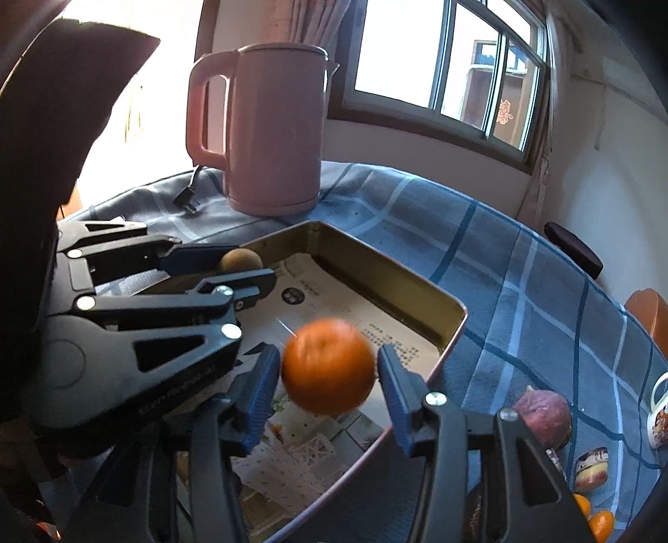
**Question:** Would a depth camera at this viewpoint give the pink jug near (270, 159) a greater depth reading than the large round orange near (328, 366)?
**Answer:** yes

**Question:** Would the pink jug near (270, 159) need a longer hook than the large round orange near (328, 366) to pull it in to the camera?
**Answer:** yes

